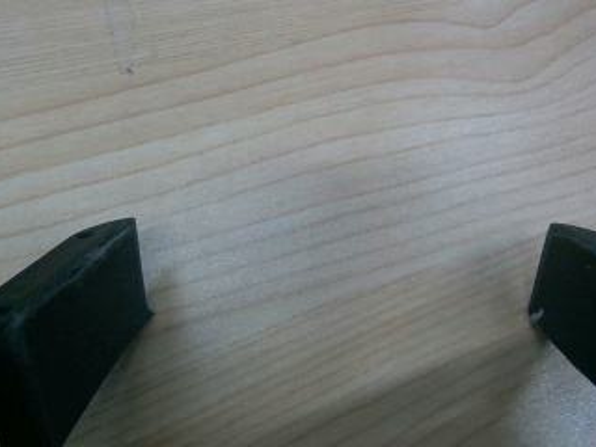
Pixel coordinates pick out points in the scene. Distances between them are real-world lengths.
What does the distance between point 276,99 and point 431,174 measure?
58mm

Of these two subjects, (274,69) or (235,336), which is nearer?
(235,336)

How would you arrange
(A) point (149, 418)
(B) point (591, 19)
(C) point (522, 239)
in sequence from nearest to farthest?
(A) point (149, 418) → (C) point (522, 239) → (B) point (591, 19)

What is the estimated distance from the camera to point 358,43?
0.494 ft

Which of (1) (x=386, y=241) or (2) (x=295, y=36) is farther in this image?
(2) (x=295, y=36)

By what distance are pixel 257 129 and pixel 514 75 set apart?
0.098 m

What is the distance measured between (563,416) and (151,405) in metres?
0.113

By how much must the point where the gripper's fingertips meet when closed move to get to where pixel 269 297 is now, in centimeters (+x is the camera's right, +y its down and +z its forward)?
(-1.9, 1.4, 0.5)

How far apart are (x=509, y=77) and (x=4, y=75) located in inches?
7.06

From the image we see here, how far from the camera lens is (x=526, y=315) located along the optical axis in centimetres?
12.0

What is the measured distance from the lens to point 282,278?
12.0 centimetres

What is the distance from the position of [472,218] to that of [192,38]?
0.379 feet

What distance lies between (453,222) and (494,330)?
0.034 metres

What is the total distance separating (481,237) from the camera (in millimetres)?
127

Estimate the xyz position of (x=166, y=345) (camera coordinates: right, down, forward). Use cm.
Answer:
(-3.7, 3.4, 11.3)

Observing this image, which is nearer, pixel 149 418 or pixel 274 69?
pixel 149 418

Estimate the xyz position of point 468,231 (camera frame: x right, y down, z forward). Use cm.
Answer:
(5.4, 0.3, 12.8)

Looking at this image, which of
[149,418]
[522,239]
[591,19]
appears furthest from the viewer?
[591,19]

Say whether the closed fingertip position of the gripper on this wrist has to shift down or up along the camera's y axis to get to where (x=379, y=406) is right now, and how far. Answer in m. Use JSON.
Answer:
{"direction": "down", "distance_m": 0.043}

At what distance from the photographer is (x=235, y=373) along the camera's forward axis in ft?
0.365

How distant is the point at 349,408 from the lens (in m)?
0.110

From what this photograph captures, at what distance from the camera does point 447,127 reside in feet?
0.458

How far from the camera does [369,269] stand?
122mm

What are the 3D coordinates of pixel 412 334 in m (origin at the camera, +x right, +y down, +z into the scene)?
(0.033, 0.032, 0.117)

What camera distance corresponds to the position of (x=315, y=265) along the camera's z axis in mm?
121

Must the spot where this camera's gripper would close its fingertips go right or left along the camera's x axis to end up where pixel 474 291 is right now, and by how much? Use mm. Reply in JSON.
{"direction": "right", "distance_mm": 43}

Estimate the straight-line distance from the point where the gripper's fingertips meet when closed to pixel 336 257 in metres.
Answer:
0.010
